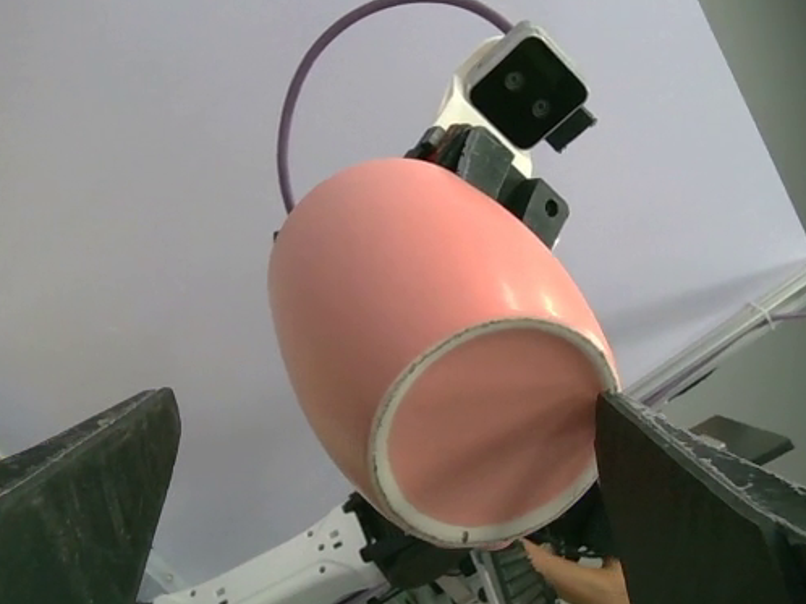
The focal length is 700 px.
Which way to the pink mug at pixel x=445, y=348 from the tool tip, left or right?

Right.

